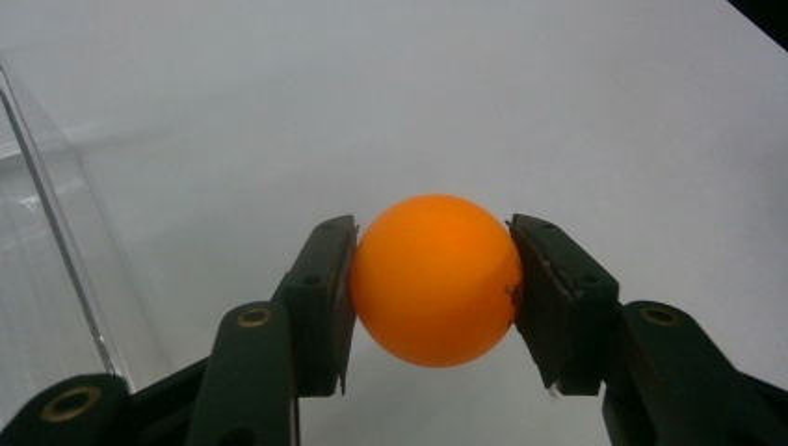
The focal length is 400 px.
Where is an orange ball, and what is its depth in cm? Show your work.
Position in the image: (435, 272)
Edges: (352, 280), (521, 280)
Size in pixels = 521 - 352 = 169 px
True size ≈ 3.6 cm
Distance = focal length × true size / size in pixels = 400 × 3.6 / 169 = 8.5 cm
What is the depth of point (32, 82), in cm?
19.5
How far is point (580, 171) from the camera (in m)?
0.258
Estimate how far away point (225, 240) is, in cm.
18.6
